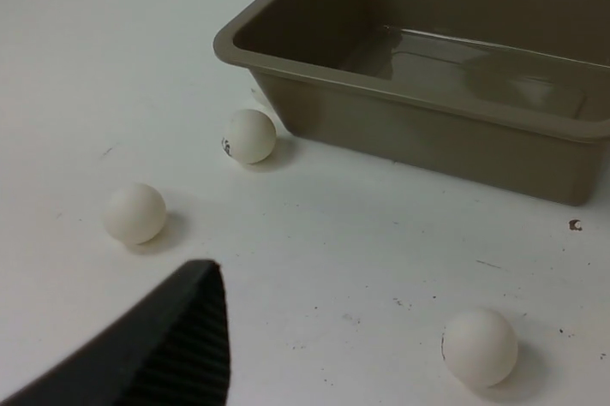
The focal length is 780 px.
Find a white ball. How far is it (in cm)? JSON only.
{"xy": [478, 338], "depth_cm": 40.0}
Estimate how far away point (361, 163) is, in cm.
57.5
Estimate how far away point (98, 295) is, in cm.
49.3
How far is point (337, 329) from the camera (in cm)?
45.7
